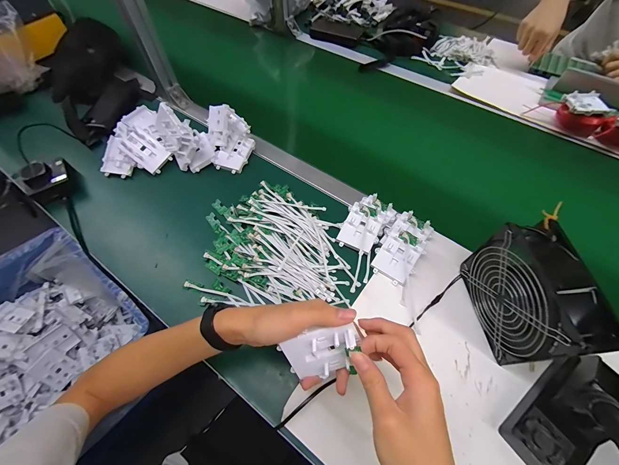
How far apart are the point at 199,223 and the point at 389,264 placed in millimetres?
337

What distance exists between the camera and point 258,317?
0.949 ft

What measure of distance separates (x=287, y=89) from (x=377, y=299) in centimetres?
91.8

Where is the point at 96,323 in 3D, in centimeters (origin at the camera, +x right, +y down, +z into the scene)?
(-55.3, 23.5, 72.5)

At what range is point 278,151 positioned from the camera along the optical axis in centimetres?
60.0

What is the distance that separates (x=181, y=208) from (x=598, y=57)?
1040 mm

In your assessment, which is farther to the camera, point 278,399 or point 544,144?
point 544,144

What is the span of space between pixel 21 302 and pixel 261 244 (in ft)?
2.15

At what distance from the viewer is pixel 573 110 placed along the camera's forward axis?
0.58 m

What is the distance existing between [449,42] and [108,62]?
2.973 ft

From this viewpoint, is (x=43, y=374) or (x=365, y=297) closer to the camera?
(x=365, y=297)

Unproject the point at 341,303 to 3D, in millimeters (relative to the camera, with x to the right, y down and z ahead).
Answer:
(50, 110, 432)

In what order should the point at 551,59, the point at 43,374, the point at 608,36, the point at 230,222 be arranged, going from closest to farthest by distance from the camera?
the point at 230,222, the point at 43,374, the point at 551,59, the point at 608,36

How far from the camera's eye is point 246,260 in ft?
1.51

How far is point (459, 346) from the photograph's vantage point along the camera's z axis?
1.321ft

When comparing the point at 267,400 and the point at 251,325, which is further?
the point at 267,400

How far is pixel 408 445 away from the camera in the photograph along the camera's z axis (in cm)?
20.9

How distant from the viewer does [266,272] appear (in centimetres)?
45.1

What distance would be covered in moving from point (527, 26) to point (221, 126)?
0.77m

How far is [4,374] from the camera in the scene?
593mm

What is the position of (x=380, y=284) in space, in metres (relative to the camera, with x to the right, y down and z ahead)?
(0.115, 0.083, 0.451)

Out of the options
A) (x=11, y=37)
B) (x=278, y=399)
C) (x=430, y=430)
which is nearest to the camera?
(x=430, y=430)

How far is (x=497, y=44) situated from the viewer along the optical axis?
0.81m
